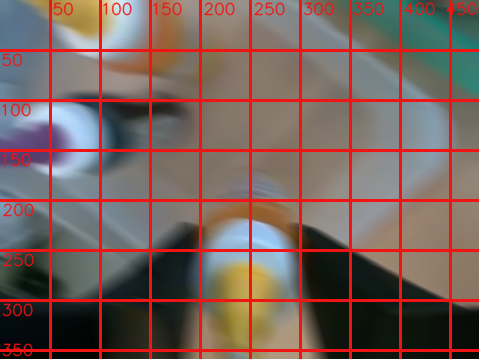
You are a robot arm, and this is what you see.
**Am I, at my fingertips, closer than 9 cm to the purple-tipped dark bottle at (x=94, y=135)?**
yes

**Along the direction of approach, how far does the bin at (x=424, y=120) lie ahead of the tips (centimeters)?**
2.7 cm

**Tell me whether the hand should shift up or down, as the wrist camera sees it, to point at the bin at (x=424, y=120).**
up

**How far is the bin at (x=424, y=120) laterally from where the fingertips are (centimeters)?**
6.9 cm right

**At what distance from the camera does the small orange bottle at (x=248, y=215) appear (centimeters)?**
9.8 cm

